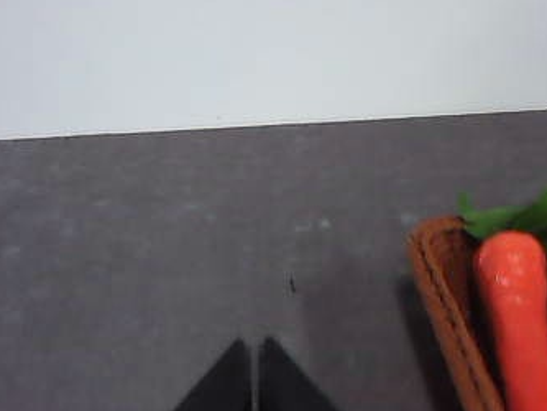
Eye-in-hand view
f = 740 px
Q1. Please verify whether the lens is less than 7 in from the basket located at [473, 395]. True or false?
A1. False.

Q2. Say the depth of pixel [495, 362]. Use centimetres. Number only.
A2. 39.2

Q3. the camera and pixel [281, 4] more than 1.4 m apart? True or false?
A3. False.

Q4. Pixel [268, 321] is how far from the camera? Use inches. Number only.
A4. 19.0

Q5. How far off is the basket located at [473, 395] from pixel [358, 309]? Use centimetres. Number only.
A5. 16.5

